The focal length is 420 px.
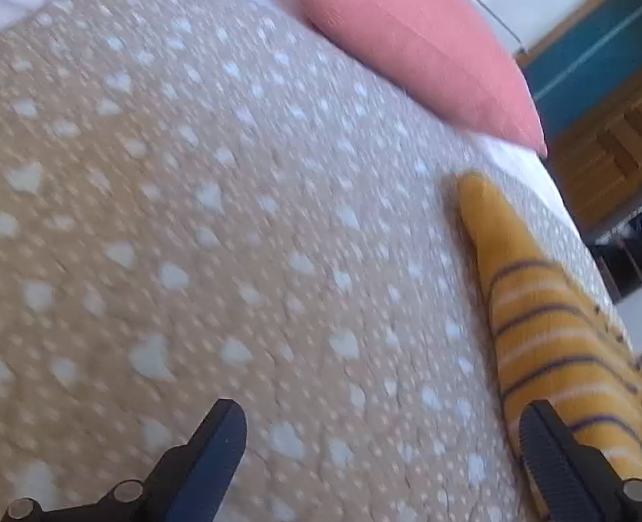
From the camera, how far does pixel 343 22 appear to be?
422 millimetres

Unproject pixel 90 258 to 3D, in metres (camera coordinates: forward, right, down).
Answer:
(0.144, -0.089, -0.002)

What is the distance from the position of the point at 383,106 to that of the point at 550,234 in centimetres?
32.8

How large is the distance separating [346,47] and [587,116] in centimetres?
321.1

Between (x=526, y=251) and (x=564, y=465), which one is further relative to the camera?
(x=526, y=251)

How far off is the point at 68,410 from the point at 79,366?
1.6 centimetres

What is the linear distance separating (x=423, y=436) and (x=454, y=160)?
34.8 centimetres

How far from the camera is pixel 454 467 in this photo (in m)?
0.180

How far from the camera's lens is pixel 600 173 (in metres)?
2.392

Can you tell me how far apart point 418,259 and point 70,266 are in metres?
0.213

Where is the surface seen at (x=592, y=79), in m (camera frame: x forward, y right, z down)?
(2.582, 2.073, -1.504)

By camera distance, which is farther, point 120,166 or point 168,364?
point 120,166

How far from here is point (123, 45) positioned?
222 mm

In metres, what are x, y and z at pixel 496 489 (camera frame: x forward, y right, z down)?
(0.184, 0.090, 0.122)

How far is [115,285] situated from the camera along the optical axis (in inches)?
5.68

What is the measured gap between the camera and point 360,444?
16.3cm

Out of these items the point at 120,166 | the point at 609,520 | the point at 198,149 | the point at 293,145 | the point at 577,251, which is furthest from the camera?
the point at 577,251

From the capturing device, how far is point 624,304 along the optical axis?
154.6 centimetres

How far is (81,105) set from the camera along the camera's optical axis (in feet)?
0.584

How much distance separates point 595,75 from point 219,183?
138.15 inches

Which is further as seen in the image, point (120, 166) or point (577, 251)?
point (577, 251)

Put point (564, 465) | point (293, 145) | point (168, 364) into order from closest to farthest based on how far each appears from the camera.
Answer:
point (564, 465)
point (168, 364)
point (293, 145)

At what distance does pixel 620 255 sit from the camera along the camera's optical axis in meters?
1.940
